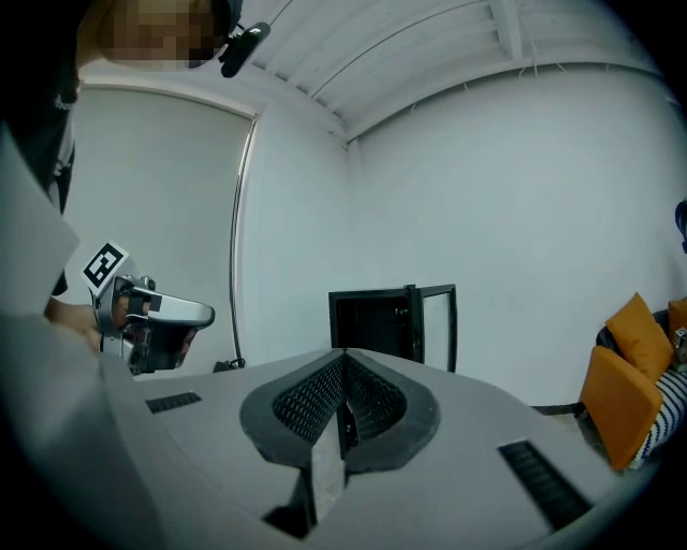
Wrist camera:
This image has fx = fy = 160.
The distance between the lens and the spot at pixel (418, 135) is 112.0 cm.
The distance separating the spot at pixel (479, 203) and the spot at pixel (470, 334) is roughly 91.3 cm.
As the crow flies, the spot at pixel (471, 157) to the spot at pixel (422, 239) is 75.1 cm.
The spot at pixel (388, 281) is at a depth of 135.3 cm.
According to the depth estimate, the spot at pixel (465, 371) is 91.5 cm from the camera.
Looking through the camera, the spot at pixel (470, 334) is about 92.2 cm away.
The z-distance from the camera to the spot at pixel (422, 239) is 117.3 cm.
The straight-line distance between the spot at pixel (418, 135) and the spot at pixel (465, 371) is 196.9 cm.
